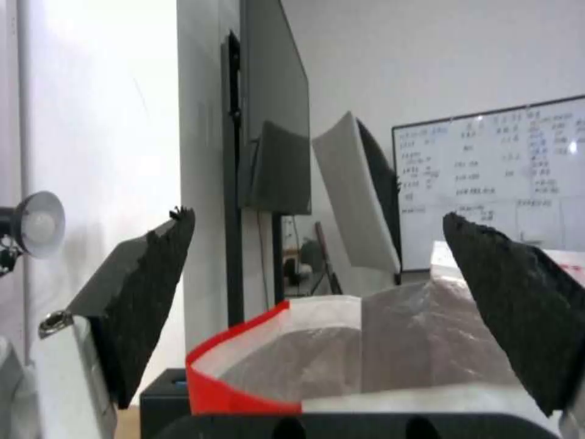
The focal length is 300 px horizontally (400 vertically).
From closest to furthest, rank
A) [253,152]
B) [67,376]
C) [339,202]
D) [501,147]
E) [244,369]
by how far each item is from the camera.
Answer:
[67,376], [244,369], [253,152], [339,202], [501,147]

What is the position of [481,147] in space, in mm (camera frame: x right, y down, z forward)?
(1525, -432, 2381)

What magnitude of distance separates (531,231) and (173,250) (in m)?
2.966

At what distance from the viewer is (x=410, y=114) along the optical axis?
8.538ft

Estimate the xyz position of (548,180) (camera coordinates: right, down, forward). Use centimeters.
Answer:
(198.8, -22.5, 229.1)

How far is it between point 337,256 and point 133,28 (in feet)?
7.412

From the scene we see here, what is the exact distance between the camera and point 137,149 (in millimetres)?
824

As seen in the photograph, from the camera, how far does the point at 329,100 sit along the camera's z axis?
9.142ft

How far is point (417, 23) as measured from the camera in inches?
101.22

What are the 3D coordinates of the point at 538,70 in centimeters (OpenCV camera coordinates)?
(195.0, -88.2, 233.8)

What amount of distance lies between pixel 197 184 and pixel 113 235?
26.2 cm

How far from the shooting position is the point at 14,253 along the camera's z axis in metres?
0.732

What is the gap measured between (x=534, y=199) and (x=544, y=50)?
2.903 feet

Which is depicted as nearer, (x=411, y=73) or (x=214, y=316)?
(x=214, y=316)

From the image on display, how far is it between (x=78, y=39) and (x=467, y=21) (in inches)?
108.72

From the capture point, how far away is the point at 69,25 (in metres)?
0.894

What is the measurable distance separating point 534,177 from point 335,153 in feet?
5.751

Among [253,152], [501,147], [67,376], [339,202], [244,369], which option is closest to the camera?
[67,376]

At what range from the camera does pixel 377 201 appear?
1547 mm

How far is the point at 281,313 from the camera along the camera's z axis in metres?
0.332

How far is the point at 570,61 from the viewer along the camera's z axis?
228.5cm

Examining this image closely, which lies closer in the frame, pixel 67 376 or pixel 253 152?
pixel 67 376

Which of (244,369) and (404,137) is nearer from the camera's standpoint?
(244,369)
